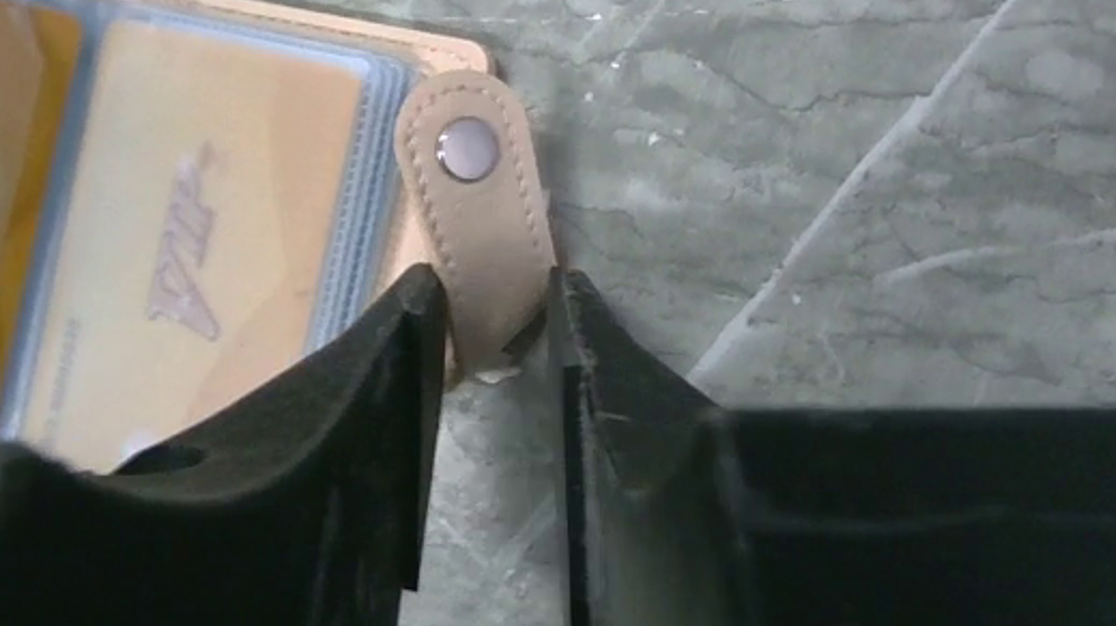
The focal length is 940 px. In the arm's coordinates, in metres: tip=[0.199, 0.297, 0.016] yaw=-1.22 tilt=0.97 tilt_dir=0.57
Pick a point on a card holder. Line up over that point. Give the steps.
Card holder: at (56, 155)
Where the gripper would land: (497, 295)
Error right in the picture ≈ -0.085 m
Error up in the picture ≈ 0.024 m
Picture right, in the arm's axes = (cos(yaw), sin(yaw)) = (cos(-1.22), sin(-1.22)) = (0.344, -0.939)
Picture up, in the arm's axes = (-sin(yaw), cos(yaw)) = (0.939, 0.344)
Move = error right · picture right + error up · picture up = -0.085 · (0.344, -0.939) + 0.024 · (0.939, 0.344) = (-0.007, 0.088) m
Goal = tip + move = (0.199, 0.297) + (-0.007, 0.088) = (0.192, 0.385) m
Distance to move = √((-0.007)² + 0.088²) = 0.088 m
Already lined up (within 0.02 m)? 0.088 ≥ 0.02, so no
